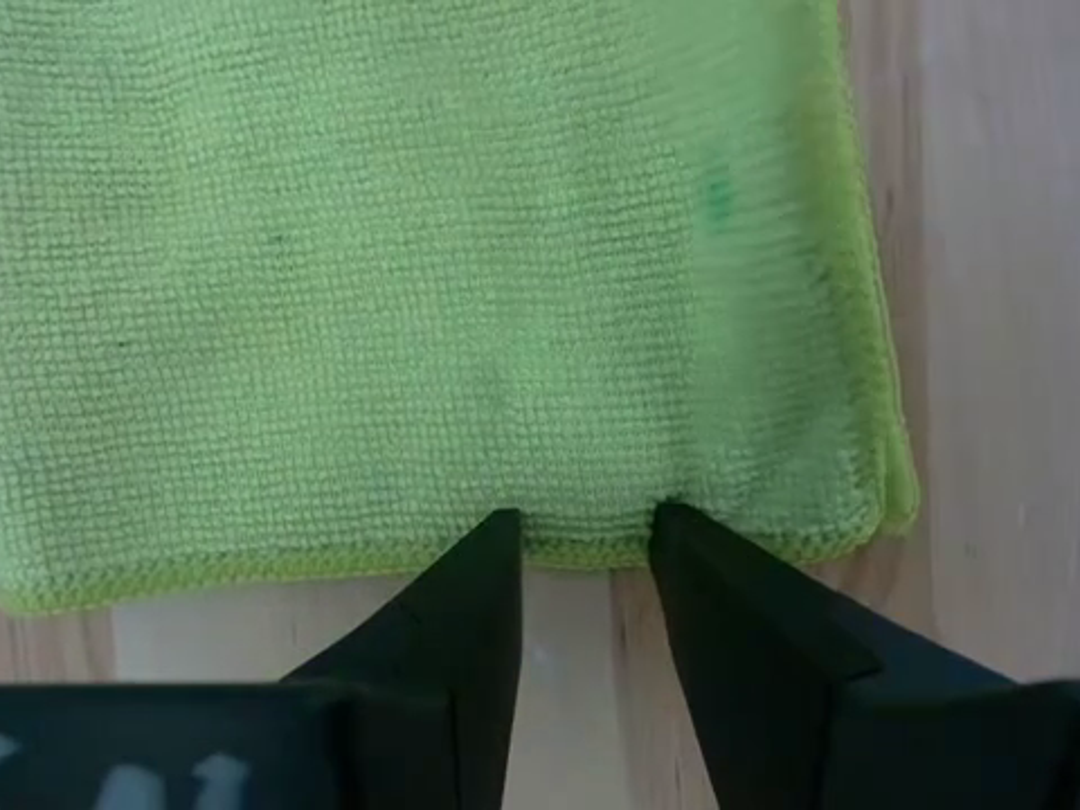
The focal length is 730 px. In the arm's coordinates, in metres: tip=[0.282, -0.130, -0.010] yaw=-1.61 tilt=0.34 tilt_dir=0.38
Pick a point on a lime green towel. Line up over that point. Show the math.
Lime green towel: pixel (410, 259)
Where the gripper would land: (586, 539)
Gap right in the image ≈ -0.026 m
Gap up in the image ≈ 0.042 m
Image right, in the arm's axes = (cos(yaw), sin(yaw)) = (cos(-1.61), sin(-1.61)) = (-0.039, -0.999)
Image up, in the arm's axes = (-sin(yaw), cos(yaw)) = (0.999, -0.039)
Move = gap right · image right + gap up · image up = -0.026 · (-0.039, -0.999) + 0.042 · (0.999, -0.039) = (0.043, 0.024) m
Goal = tip + move = (0.282, -0.130) + (0.043, 0.024) = (0.325, -0.106) m
Length of the move = √(0.043² + 0.024²) = 0.049 m
Lined up to begin with (within 0.02 m)? 0.049 ≥ 0.02, so no
